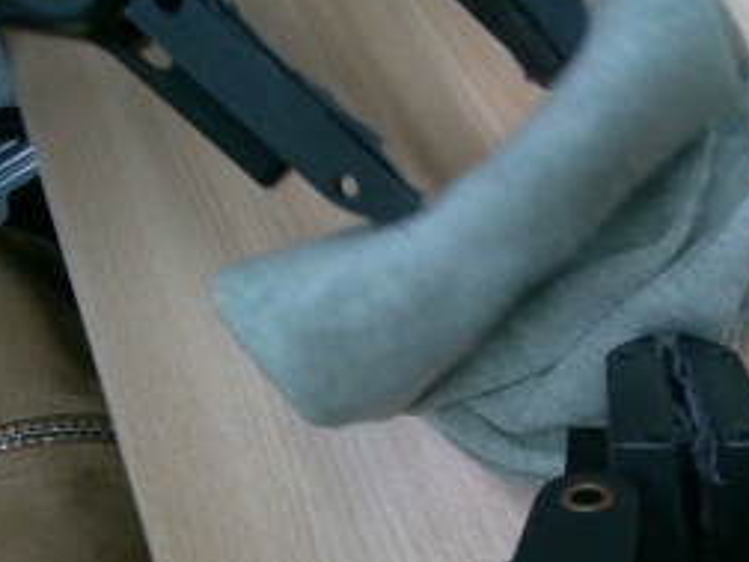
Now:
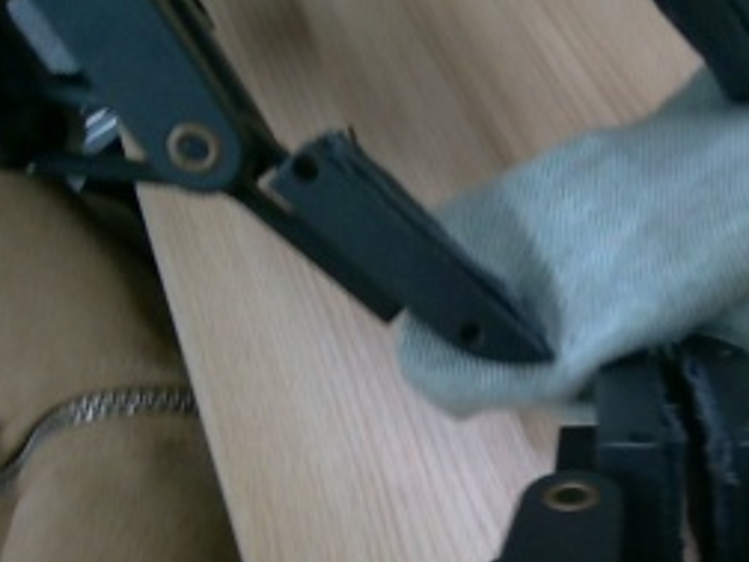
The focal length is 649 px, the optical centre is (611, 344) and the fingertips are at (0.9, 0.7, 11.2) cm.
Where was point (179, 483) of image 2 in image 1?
[98, 510]
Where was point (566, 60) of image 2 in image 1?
[472, 98]
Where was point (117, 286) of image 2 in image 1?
[36, 319]
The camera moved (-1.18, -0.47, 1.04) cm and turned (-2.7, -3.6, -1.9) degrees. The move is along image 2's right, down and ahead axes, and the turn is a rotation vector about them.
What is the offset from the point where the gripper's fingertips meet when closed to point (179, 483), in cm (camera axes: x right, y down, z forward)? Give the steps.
Match in image 1: (98, 510)
Lens distortion: small
Corrected for the turn = (98, 510) rotated by (2.7, 3.6, 1.9) degrees = (161, 456)
Shift in y = 456 - 483 = -27 px
Pixels from centre = 456 - 344 = 112 px
Depth = (focal length * move down - pixels from centre * move ahead) / shift = (649 * (-0.47) - 112 * 1.04) / (-27) = (-305.03 - 116.48) / (-27) = -421.51 / (-27) = 15.6 cm
Right of the camera = (x - centre x) * depth / focal length = (179 - 611) * 15.6 / 649 = -10.4 cm
Down from the camera = (y - centre y) * depth / focal length = (483 - 344) * 15.6 / 649 = 3.3 cm
Offset = (right, down, depth) - fingertips = (-10.4, 3.3, 15.6) - (0.9, 0.7, 11.2) = (-11.3, 2.6, 4.4) cm
Would the fingertips close on that exact spot? no
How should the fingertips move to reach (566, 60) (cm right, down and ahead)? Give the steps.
Match in image 1: (472, 98)
Lens distortion: small
Corrected for the turn = (472, 98) rotated by (2.7, 3.6, 1.9) degrees = (521, 61)
Shift in x = 521 - 566 = -45 px
Pixels from centre = 521 - 611 = -90 px
Depth = (focal length * move right - pixels from centre * move ahead) / shift = (649 * (-1.18) - (-90) * 1.04) / (-45) = (-765.82 - (-93.6)) / (-45) = -672.22 / (-45) = 14.9 cm
Right of the camera = (x - centre x) * depth / focal length = (566 - 611) * 14.9 / 649 = -1.0 cm
Down from the camera = (y - centre y) * depth / focal length = (60 - 344) * 14.9 / 649 = -6.5 cm
Offset = (right, down, depth) - fingertips = (-1.0, -6.5, 14.9) - (0.9, 0.7, 11.2) = (-1.9, -7.2, 3.7) cm
Would the fingertips close on that exact spot? no
